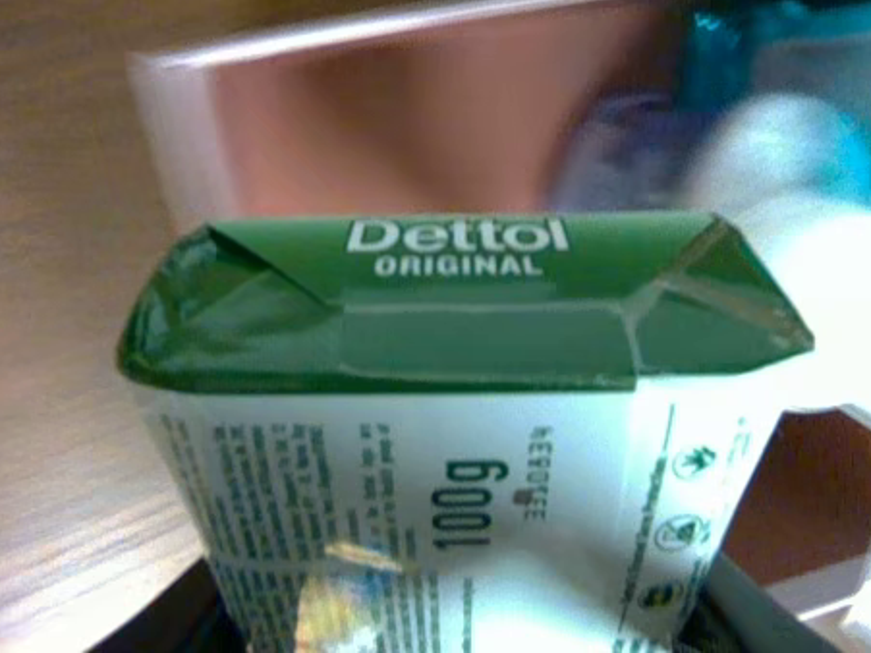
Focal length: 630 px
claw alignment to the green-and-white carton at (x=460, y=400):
Right by 0.0 inches / up by 1.7 inches
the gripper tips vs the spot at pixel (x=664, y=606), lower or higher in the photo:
Higher
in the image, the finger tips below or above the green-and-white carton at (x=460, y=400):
Below
